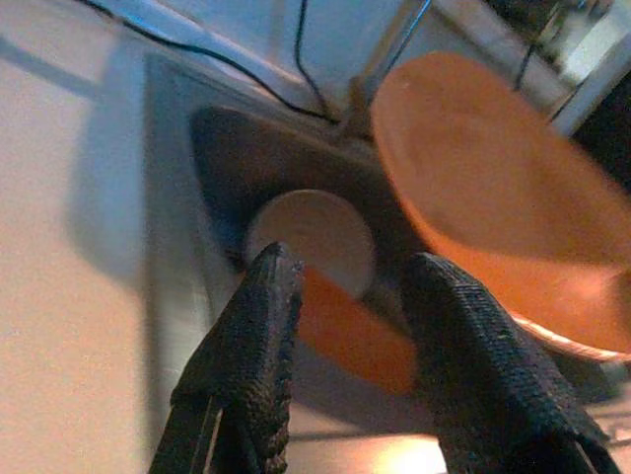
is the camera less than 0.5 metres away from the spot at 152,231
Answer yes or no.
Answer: Yes
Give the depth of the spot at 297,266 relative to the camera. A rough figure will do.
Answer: 0.10 metres
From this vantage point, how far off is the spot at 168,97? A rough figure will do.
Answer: 0.35 metres
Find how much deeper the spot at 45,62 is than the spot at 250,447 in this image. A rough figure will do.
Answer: 0.23 metres
